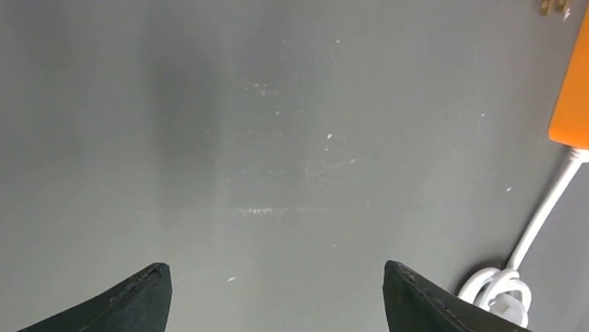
**Say how far the tool tip is from the orange power strip.**
around 225 mm

